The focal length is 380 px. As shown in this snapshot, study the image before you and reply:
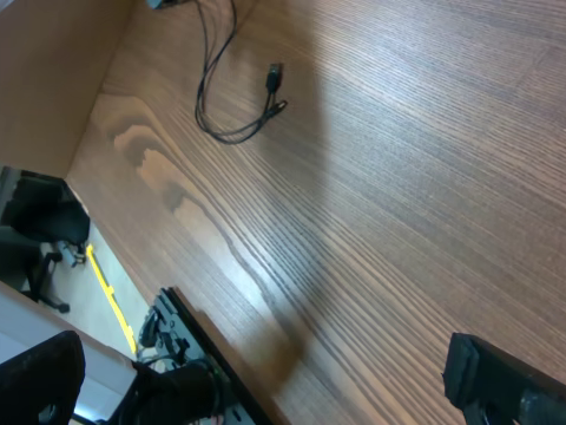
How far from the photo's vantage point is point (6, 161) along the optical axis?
2.215 feet

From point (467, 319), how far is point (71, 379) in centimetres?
32.3

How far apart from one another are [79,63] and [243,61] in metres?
0.36

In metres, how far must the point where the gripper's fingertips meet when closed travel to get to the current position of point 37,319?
0.27

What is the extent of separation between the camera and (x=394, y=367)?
0.36 m

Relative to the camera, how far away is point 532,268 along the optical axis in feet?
1.00

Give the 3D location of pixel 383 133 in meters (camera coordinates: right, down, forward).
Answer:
(0.100, -0.078, 0.385)

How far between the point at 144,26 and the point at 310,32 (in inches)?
13.84

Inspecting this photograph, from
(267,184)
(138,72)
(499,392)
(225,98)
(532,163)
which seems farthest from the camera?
(138,72)

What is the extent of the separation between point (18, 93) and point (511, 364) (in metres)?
0.78

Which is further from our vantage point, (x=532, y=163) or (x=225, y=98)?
(x=225, y=98)

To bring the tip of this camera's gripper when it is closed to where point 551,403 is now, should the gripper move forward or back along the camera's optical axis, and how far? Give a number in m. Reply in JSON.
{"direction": "back", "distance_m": 0.030}

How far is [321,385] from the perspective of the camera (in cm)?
40.3

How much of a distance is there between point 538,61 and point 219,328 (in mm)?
436

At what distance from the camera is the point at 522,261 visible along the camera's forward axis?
1.018 ft

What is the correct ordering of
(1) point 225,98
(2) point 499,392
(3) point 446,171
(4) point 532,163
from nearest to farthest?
1. (2) point 499,392
2. (4) point 532,163
3. (3) point 446,171
4. (1) point 225,98

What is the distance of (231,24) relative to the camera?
521mm

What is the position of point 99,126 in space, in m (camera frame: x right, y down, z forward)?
(-0.344, -0.160, 0.703)

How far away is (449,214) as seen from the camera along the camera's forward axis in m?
0.34

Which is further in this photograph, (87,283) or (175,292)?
(87,283)

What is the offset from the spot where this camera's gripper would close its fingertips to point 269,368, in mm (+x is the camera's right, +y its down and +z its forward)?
(-13, 146, 348)

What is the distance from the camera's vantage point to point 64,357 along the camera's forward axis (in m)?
0.08

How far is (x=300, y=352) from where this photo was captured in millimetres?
421

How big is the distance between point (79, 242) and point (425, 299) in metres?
2.29

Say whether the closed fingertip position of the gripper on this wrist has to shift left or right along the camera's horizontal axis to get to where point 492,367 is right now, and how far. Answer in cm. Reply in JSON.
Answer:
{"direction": "right", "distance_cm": 4.7}

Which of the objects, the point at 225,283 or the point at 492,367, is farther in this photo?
the point at 225,283

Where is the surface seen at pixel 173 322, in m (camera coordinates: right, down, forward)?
(-0.147, 0.148, 0.508)
